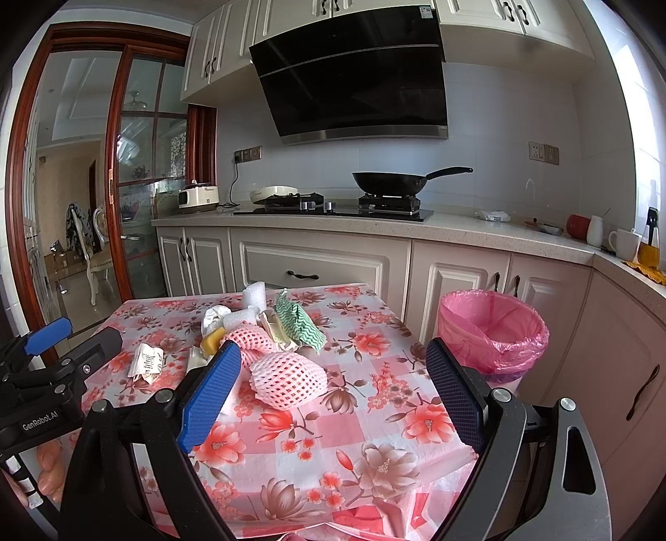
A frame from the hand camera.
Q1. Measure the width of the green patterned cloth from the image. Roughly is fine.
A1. 51 mm

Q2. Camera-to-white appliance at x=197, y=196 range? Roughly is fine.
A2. 1413 mm

